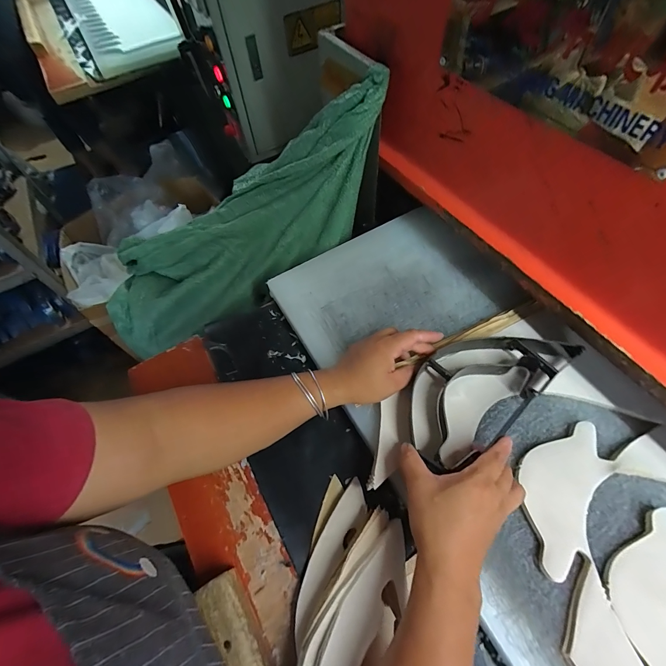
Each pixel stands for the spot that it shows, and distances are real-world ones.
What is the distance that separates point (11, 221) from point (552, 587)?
149.2 centimetres

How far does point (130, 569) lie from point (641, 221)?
495 millimetres

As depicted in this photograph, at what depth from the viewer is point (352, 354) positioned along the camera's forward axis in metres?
0.404

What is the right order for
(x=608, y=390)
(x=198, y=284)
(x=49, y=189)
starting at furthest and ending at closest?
(x=49, y=189), (x=198, y=284), (x=608, y=390)

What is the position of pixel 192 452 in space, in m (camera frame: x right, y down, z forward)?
(-0.140, 0.119, 0.329)

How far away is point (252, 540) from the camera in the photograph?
37.2 centimetres

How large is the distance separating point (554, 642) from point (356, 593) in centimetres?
18.6

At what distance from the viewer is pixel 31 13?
3.421ft

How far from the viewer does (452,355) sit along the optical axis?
440 mm

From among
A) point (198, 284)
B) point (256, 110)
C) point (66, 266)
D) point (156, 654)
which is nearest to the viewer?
point (156, 654)

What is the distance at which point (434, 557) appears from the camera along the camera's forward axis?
270 millimetres

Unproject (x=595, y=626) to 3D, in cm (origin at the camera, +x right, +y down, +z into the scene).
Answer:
(23.8, 26.6, 29.9)

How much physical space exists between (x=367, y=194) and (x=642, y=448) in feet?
1.726

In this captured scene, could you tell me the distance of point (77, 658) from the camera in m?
0.147

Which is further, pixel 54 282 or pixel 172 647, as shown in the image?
pixel 54 282

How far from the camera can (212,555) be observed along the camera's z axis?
0.367 m

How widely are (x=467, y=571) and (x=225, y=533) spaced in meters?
0.257

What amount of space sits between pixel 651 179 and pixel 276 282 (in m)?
0.444

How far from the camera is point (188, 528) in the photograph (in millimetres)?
382

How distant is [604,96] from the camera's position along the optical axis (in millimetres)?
275

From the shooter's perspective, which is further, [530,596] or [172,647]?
[530,596]

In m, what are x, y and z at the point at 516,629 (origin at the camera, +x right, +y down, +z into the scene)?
(0.173, 0.279, 0.311)

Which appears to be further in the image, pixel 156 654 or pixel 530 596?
pixel 530 596
